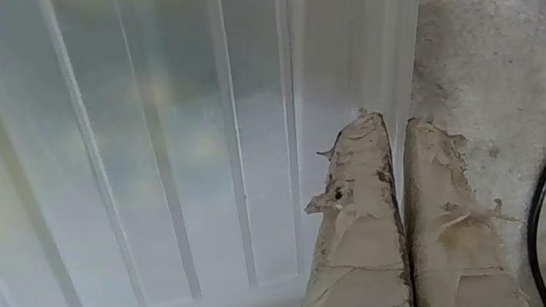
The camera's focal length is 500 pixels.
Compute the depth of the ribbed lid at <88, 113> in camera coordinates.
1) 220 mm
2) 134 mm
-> 1)
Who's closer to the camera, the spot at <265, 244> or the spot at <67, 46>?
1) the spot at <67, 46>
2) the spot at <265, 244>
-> 1)
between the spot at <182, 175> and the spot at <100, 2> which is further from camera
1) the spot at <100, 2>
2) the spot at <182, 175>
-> 2)
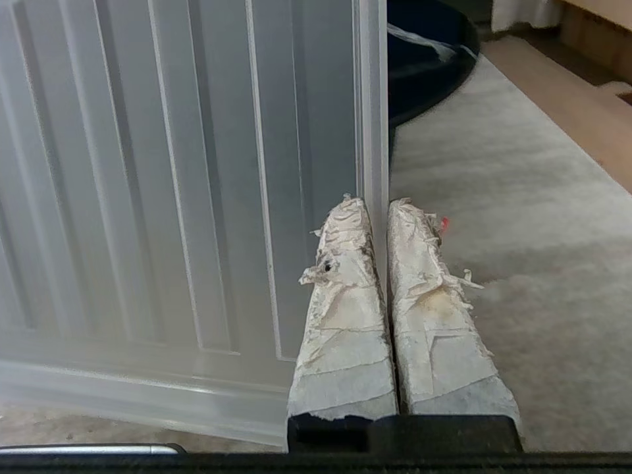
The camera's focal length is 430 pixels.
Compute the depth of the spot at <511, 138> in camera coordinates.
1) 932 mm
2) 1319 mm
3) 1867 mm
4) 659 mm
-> 2)
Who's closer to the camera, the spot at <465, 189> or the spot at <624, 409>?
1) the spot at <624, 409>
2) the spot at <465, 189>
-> 1)
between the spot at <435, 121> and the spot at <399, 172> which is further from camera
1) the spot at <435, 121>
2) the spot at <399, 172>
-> 1)
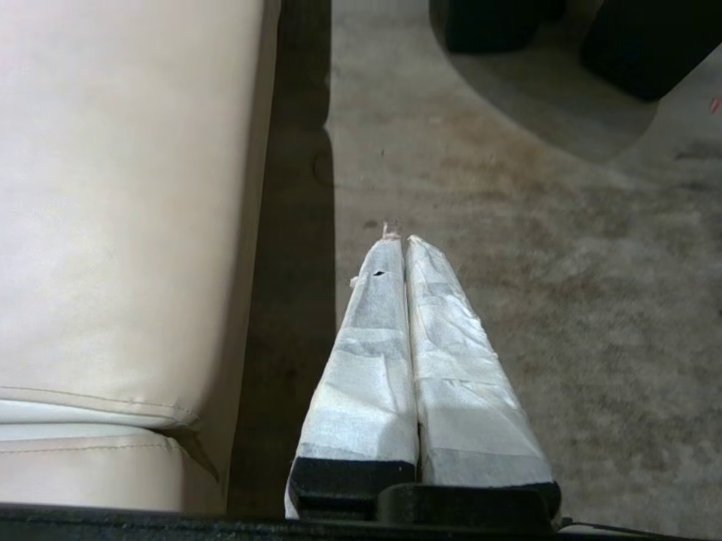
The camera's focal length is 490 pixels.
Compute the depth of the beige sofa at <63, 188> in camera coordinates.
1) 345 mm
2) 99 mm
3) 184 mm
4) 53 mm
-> 1)
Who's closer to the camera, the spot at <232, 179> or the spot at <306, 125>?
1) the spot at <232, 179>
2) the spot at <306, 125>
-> 1)
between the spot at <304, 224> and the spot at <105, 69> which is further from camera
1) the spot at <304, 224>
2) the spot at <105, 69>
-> 1)
